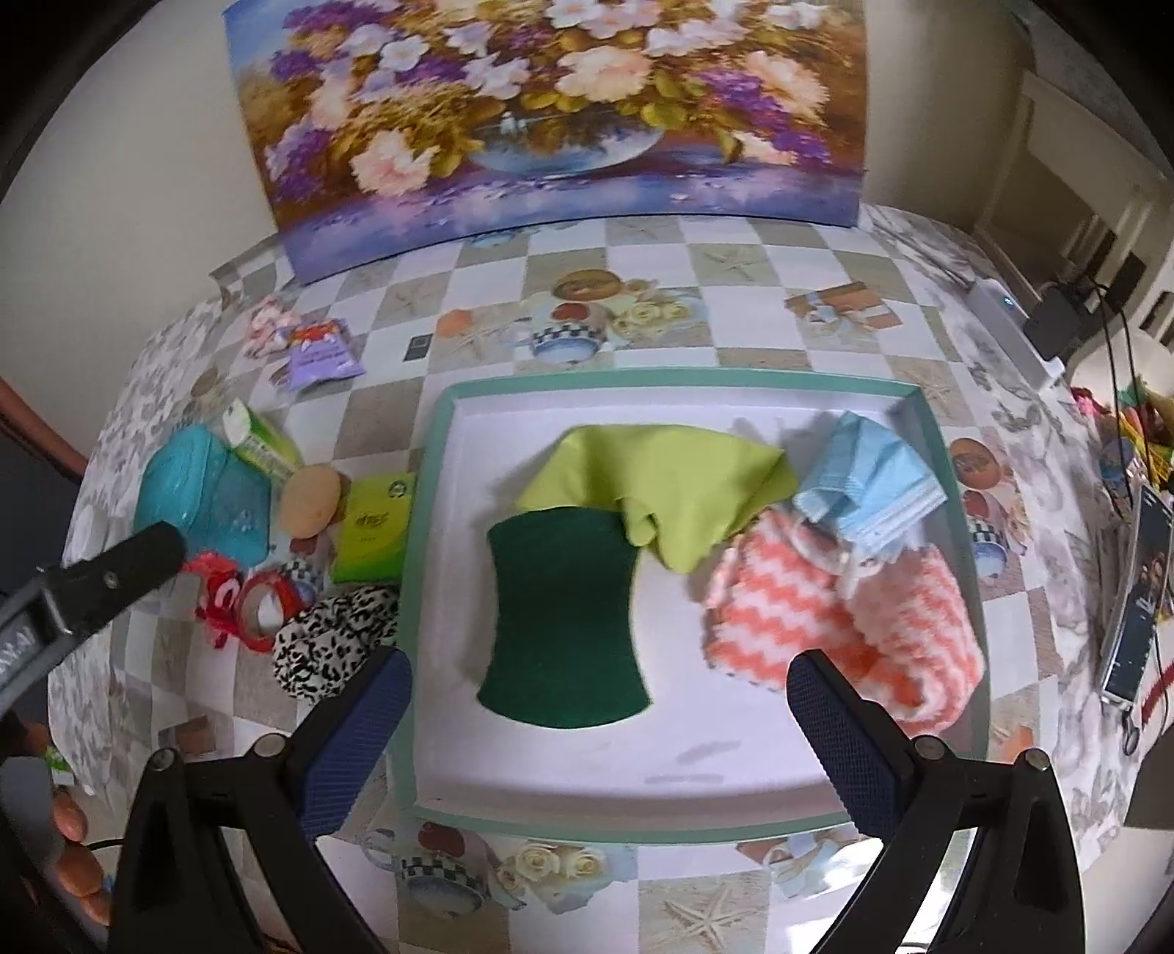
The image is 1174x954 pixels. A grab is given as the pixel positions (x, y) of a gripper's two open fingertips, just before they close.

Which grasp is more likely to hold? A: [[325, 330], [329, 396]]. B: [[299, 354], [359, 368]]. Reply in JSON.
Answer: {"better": "A", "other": "slips"}

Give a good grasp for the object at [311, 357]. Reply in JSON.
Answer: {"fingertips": [[289, 401], [357, 325]]}

